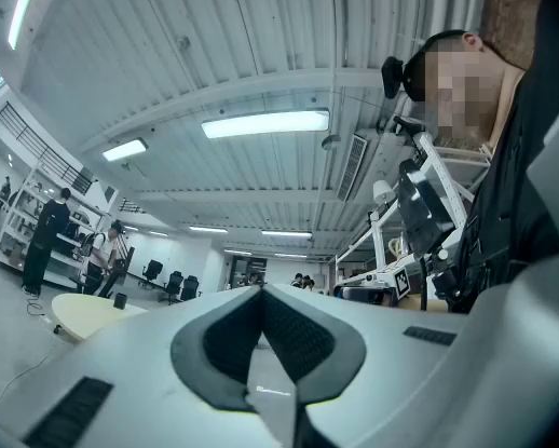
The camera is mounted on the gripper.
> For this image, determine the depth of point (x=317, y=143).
1.88 metres
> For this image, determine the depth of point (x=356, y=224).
4.07 metres
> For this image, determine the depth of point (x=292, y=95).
1.33 metres
